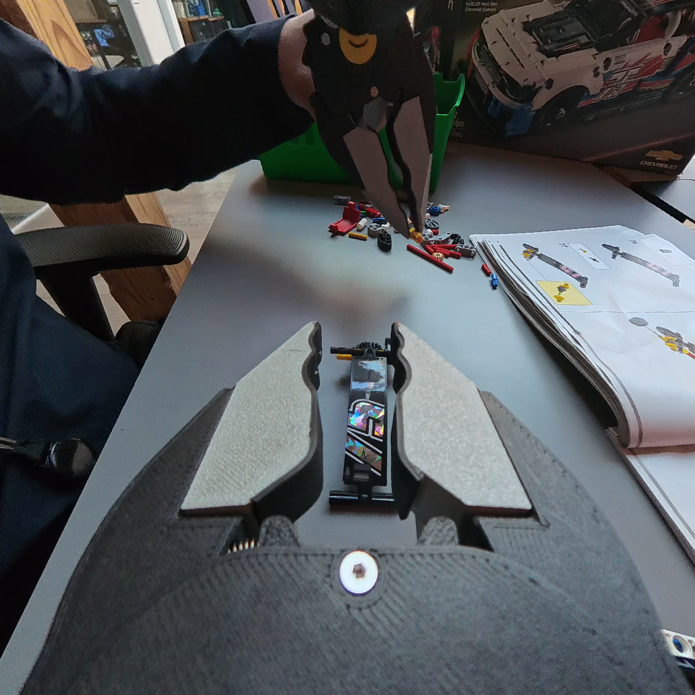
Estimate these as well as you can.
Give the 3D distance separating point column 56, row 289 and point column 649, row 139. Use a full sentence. From point column 56, row 289 to point column 649, row 139 it is 86.3 cm.
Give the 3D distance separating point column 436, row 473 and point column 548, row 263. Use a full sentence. From point column 436, row 473 to point column 548, row 263 it is 32.7 cm.
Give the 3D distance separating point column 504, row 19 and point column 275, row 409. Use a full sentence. From point column 504, row 19 to point column 275, row 409 it is 67.7 cm.
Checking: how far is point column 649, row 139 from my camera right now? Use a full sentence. Measured from the camera, point column 649, row 139 is 46.3 cm away.
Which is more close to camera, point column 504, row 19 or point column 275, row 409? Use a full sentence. Of the two, point column 504, row 19 and point column 275, row 409, the one nearest the camera is point column 275, row 409.
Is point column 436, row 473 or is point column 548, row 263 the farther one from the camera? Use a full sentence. As for point column 436, row 473 and point column 548, row 263, the farther away is point column 548, row 263.
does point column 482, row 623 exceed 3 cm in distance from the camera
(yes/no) Yes
